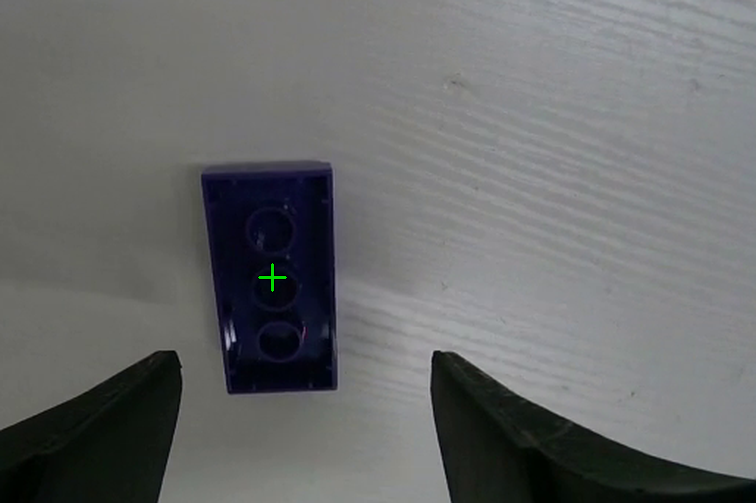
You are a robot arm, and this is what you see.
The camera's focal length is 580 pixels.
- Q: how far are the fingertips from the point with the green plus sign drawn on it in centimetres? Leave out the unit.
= 2
